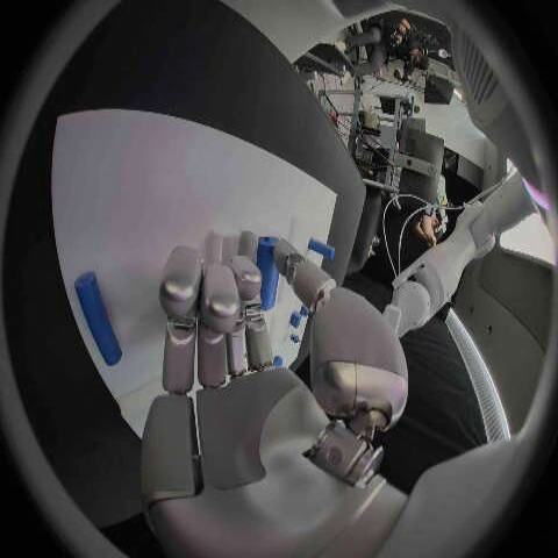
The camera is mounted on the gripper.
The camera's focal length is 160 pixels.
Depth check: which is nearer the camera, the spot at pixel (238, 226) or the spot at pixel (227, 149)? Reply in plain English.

Pretty sure it's the spot at pixel (227, 149).

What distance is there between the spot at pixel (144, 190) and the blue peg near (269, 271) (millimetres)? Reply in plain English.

115 millimetres

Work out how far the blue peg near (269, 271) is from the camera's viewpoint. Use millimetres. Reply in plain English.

Approximately 150 millimetres.

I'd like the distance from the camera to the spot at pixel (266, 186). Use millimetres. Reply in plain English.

That's 147 millimetres.

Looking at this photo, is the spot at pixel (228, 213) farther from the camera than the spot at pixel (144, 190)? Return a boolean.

true

